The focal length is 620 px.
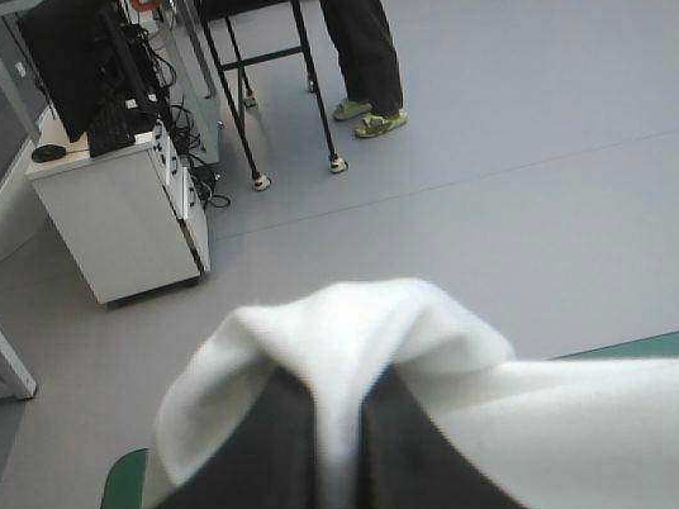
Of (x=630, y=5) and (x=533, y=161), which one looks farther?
(x=630, y=5)

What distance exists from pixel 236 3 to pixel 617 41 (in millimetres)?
2144

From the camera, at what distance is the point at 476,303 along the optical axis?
2.14 meters

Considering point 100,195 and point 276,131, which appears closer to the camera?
point 100,195

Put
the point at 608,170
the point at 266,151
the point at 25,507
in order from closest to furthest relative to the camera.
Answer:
the point at 25,507 → the point at 608,170 → the point at 266,151

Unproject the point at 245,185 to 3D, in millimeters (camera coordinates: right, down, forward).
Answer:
(-473, -347, 3115)

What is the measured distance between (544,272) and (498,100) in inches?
54.45

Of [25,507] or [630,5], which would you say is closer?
[25,507]

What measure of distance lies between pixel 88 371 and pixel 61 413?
182 millimetres

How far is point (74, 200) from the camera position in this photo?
223.3 cm

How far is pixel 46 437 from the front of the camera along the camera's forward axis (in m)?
2.05

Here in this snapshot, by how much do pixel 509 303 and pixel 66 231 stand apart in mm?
1598

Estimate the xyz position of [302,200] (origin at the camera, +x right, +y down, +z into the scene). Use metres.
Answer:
(-0.174, -0.251, 2.900)

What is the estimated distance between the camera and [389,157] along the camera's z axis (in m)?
3.03

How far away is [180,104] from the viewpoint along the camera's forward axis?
3.21m

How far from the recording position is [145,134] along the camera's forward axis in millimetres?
2224

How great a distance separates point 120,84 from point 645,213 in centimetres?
200.5

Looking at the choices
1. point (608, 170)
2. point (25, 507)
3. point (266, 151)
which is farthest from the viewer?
point (266, 151)

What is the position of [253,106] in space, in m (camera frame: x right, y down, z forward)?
(-0.529, -0.915, 3.827)

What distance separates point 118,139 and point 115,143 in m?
0.02

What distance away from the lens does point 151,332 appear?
236.9 centimetres

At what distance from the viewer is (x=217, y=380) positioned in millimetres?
118

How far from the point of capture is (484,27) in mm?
4063
